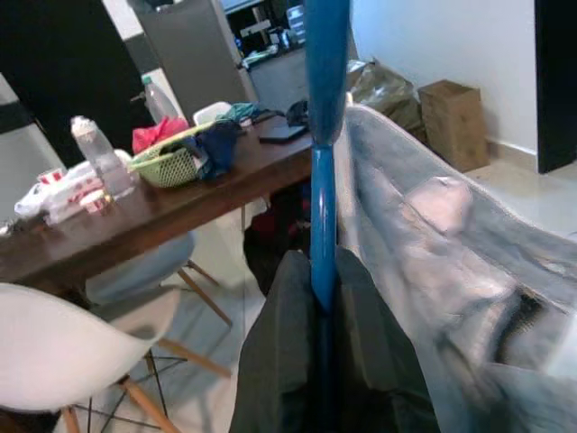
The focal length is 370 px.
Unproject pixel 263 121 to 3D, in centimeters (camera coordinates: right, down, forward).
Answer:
(-9.4, -33.0, 128.4)

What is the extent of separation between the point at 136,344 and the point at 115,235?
0.753 ft

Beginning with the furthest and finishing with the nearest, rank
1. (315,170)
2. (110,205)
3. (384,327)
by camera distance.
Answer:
1. (110,205)
2. (315,170)
3. (384,327)

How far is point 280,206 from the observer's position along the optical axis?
1.050 m

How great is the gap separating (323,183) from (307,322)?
0.038 m

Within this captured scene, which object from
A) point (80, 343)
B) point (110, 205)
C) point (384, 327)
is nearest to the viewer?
point (384, 327)

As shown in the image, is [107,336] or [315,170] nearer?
[315,170]

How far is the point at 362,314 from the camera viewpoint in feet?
0.235

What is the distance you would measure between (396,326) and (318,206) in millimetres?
34

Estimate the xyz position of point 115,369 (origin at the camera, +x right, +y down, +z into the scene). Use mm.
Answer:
(-363, 318, 761)

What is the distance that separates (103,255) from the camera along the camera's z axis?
77.1cm

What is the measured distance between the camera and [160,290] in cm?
106.3

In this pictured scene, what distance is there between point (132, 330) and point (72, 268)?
253mm

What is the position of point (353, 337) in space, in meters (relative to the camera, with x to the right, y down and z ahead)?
(0.012, 0.022, 0.067)

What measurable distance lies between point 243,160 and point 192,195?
173 mm

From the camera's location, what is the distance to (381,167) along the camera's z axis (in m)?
0.150

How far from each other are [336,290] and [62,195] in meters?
1.157

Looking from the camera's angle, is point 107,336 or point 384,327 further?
point 107,336

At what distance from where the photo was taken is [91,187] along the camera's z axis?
3.470 ft

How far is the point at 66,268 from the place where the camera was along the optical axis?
75.8 cm

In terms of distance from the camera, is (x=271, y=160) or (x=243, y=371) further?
(x=271, y=160)

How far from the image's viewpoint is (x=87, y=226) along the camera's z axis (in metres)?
0.900

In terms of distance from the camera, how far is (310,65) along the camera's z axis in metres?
0.085
